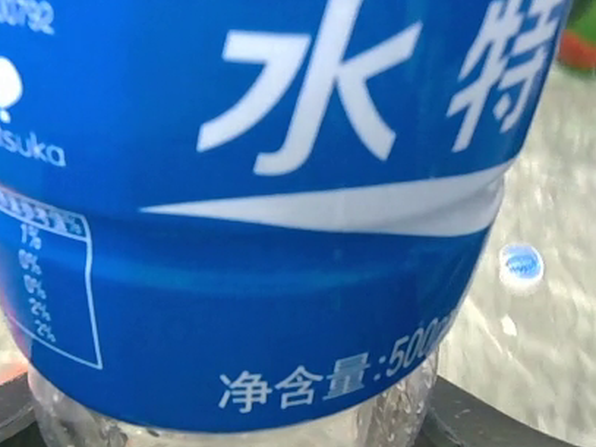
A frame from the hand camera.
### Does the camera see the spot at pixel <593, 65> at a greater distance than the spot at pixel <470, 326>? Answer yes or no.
yes

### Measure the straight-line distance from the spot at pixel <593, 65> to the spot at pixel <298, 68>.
59.3 cm

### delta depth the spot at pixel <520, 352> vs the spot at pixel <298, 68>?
35.3 cm

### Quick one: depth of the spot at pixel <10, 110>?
4.8 cm

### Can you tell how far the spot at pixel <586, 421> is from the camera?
36.0 cm

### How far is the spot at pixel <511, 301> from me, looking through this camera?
42.4 cm

